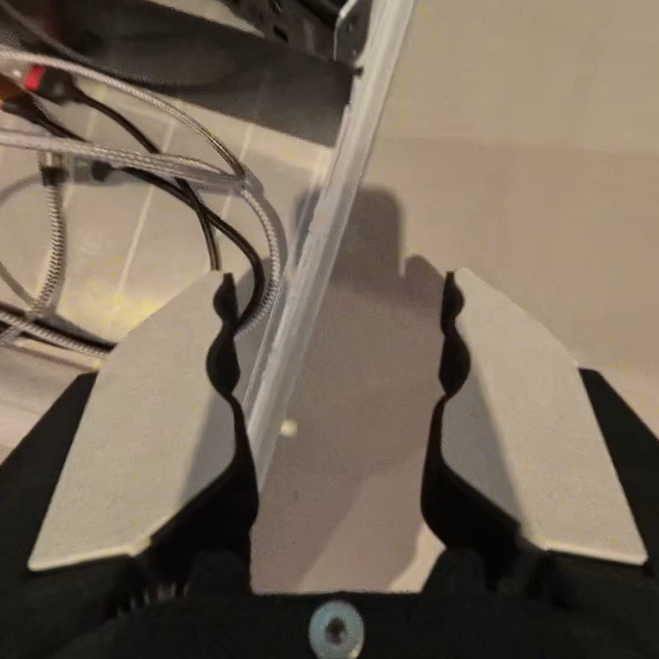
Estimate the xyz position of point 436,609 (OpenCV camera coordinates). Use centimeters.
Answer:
(1.2, 3.0, 5.4)

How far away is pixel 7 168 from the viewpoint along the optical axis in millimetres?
214

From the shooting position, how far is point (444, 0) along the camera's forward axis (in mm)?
212

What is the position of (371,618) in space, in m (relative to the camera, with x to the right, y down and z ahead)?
(0.005, 0.031, 0.053)

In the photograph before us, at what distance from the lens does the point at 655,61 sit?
0.214m

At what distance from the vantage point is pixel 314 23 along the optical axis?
167mm

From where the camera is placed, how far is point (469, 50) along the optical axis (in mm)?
213

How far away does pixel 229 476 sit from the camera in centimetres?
7.3

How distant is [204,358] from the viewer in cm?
9.6

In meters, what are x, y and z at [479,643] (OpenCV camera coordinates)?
(0.016, 0.032, 0.051)

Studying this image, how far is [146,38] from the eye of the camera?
159 mm

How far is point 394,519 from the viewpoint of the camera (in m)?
0.224
